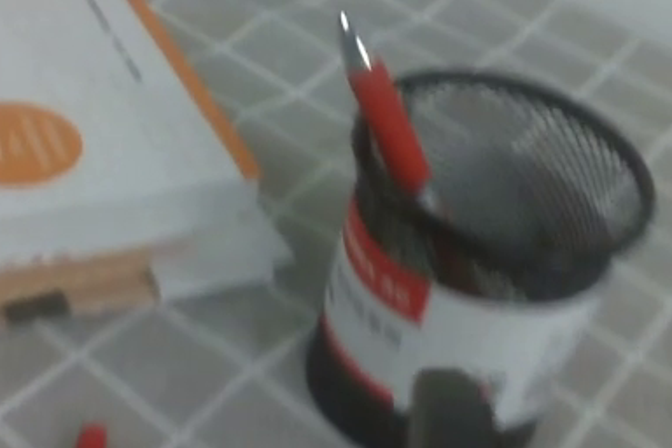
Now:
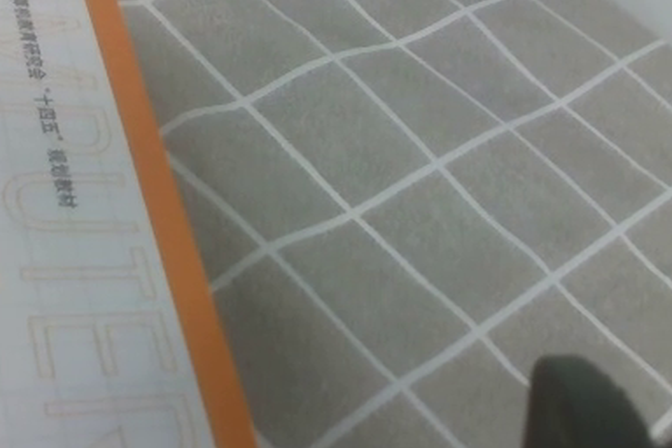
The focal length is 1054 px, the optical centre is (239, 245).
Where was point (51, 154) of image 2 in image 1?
[126, 62]
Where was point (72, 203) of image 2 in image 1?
[141, 80]
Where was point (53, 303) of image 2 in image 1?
[143, 115]
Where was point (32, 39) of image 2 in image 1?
[102, 17]
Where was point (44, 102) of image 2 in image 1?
[116, 41]
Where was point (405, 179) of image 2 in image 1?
[324, 69]
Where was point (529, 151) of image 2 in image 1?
[401, 44]
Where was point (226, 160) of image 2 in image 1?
[217, 76]
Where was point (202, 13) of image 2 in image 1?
[186, 6]
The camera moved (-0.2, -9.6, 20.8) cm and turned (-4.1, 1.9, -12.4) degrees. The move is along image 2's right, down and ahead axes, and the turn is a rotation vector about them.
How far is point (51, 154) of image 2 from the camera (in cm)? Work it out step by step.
Same point in image 1: (126, 62)
Lens distortion: small
With the camera's turn undone = (126, 62) rotated by (4.1, -1.9, 12.4) degrees = (140, -41)
Shift in y = -41 - 154 = -195 px
Pixels from centre = -41 - 245 = -286 px
Depth = (focal length · move down - pixels from centre · move ahead) / shift = (1054 · (-9.6) - (-286) · 20.8) / (-195) = (-10118.4 - (-5948.8)) / (-195) = -4169.6 / (-195) = 21.4 cm
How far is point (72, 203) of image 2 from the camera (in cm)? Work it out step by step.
Same point in image 1: (141, 80)
Lens distortion: small
With the camera's turn undone = (141, 80) rotated by (4.1, -1.9, 12.4) degrees = (151, -20)
Shift in y = -20 - 203 = -223 px
Pixels from centre = -20 - 245 = -265 px
Depth = (focal length · move down - pixels from centre · move ahead) / shift = (1054 · (-9.6) - (-265) · 20.8) / (-223) = (-10118.4 - (-5512)) / (-223) = -4606.4 / (-223) = 20.7 cm
